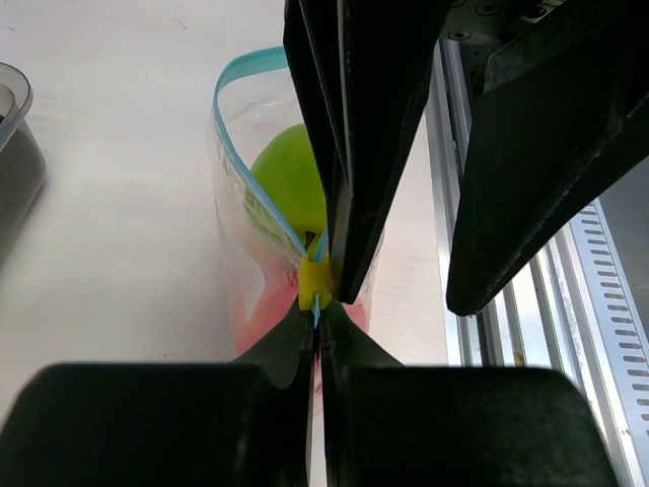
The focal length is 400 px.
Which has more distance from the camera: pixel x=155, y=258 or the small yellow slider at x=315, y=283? Pixel x=155, y=258.
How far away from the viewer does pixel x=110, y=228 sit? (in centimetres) 33.5 cm.
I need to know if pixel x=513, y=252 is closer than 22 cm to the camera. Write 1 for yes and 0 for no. 1
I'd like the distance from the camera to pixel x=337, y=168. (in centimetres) 10.7 cm.
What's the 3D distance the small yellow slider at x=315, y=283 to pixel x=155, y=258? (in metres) 0.252 m.
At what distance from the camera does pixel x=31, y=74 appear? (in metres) 0.418 m.
